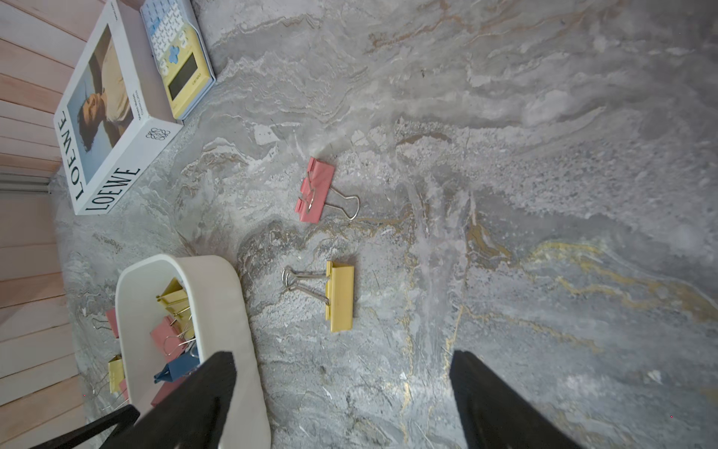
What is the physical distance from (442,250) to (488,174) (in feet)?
0.19

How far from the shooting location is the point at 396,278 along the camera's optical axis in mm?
206

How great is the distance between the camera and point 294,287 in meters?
0.26

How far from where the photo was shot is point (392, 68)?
199 millimetres

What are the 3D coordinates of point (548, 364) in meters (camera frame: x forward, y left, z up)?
(0.161, -0.132, -0.086)

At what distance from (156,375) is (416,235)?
0.34m

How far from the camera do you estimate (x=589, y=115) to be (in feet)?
0.48

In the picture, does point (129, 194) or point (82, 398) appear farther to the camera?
point (82, 398)

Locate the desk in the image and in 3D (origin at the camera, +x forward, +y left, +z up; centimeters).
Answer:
(543, 195), at (15.9, -12.6, 1.5)

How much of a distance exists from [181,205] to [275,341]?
8.49 inches

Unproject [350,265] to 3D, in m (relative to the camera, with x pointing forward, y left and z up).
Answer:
(0.222, -0.005, -0.036)

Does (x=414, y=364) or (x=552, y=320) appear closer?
(x=552, y=320)

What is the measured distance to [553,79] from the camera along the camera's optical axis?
15.4 centimetres

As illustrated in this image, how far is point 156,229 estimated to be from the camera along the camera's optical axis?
1.237ft

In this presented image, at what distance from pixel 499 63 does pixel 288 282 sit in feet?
0.80

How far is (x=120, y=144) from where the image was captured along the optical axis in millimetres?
333

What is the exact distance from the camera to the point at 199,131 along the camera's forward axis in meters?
0.32

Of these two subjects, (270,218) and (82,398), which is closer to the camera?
(270,218)
